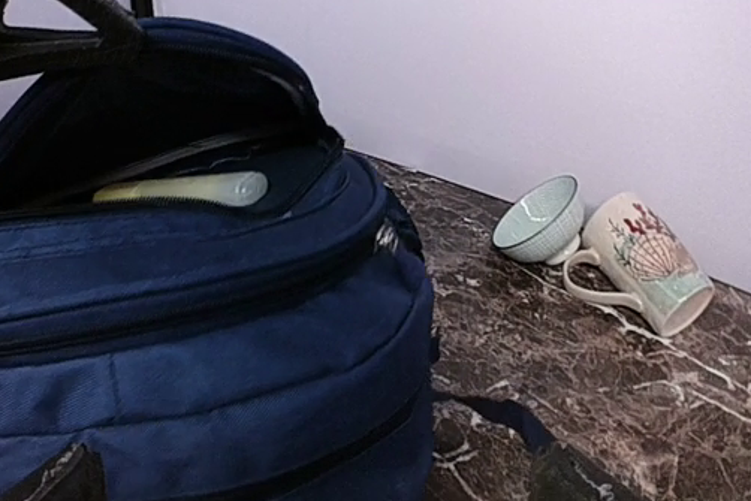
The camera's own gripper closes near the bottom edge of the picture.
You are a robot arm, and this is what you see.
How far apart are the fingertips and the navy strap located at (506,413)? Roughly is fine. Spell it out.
Thirty-three centimetres

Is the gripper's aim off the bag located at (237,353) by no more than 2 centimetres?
No

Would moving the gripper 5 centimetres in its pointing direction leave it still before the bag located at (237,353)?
Yes

